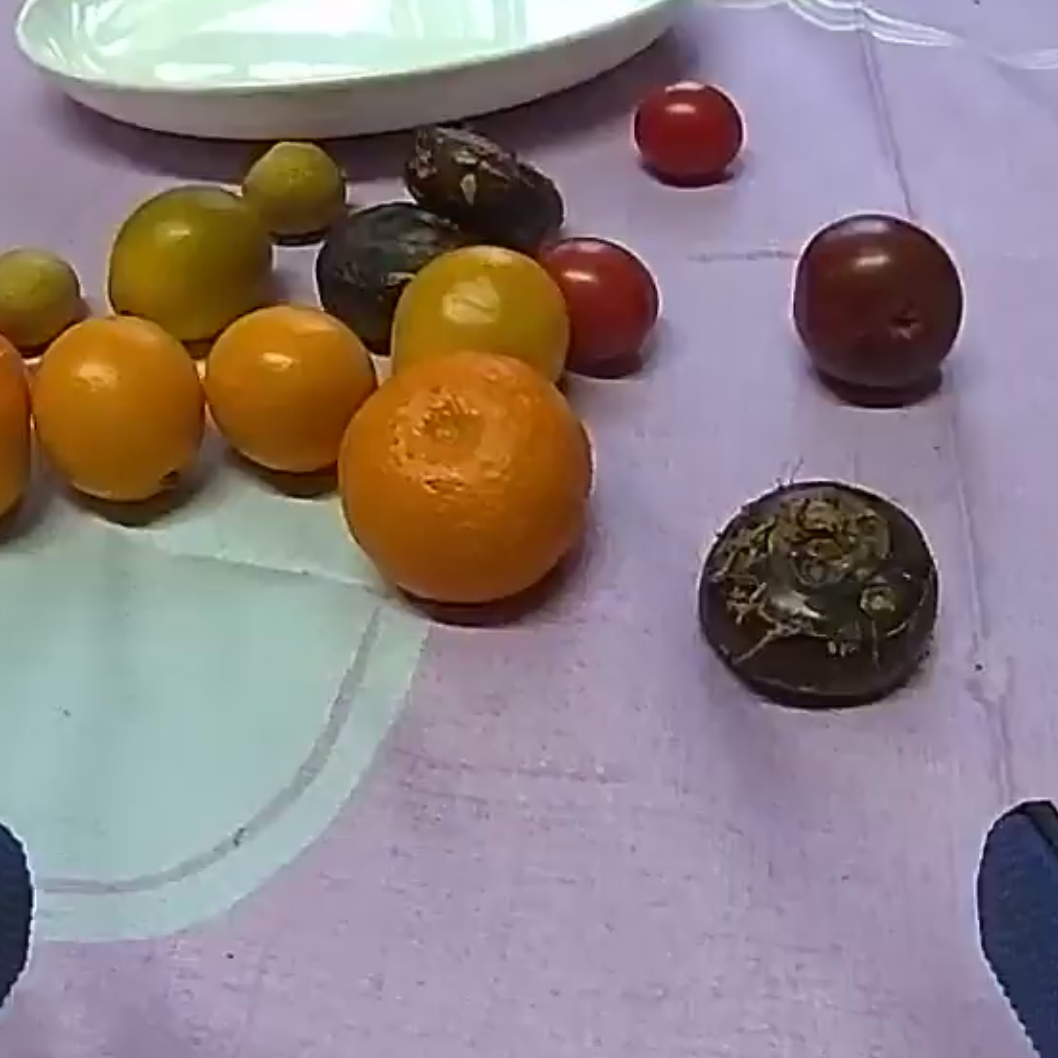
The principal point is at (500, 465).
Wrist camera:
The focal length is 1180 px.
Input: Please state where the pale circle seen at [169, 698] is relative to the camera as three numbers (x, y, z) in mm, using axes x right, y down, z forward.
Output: [-62, 38, 205]
